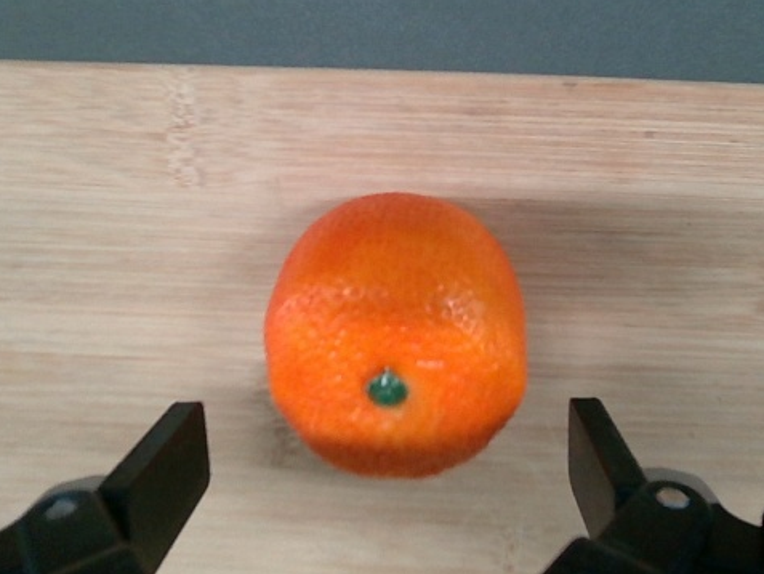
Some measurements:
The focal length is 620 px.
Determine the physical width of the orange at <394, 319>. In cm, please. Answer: Somewhere near 6.1cm.
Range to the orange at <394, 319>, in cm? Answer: 13.4cm or so.
